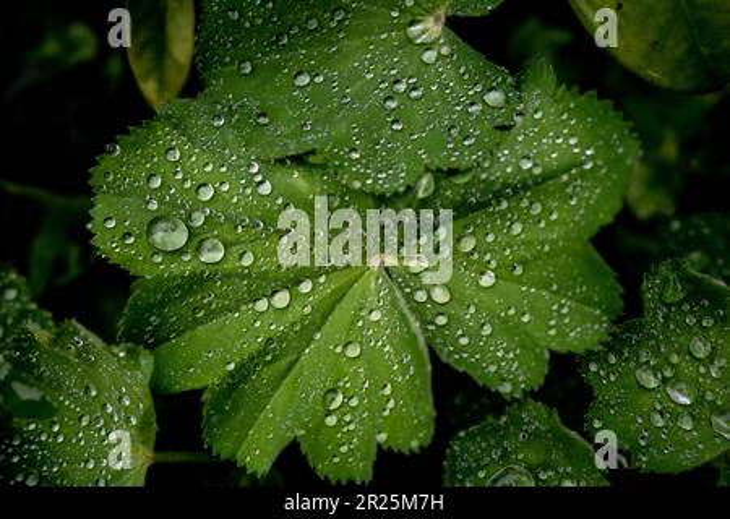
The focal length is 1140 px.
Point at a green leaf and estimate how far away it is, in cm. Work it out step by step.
Pixel: (521, 453)
Edges: (446, 453), (592, 453)
Size in pixels = 592 - 446 = 146 px
Real size: about 2.2 cm
Depth = focal length * real size / size in pixels = 1140 * 2.2 / 146 = 17.2 cm
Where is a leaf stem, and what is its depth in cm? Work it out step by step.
Pixel: (184, 458)
Edges: (153, 458), (219, 459)
Size in pixels = sqrt((219 - 153)^2 + (459 - 458)^2) = 66 px
Real size: about 1.0 cm
Depth = focal length * real size / size in pixels = 1140 * 1.0 / 66 = 17.3 cm
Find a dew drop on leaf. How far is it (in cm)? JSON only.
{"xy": [167, 234], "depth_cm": 16.4}
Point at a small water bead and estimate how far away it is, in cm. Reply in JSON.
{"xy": [511, 477], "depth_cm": 17.0}
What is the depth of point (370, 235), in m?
0.168
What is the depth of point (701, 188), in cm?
21.3
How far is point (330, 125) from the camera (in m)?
0.162
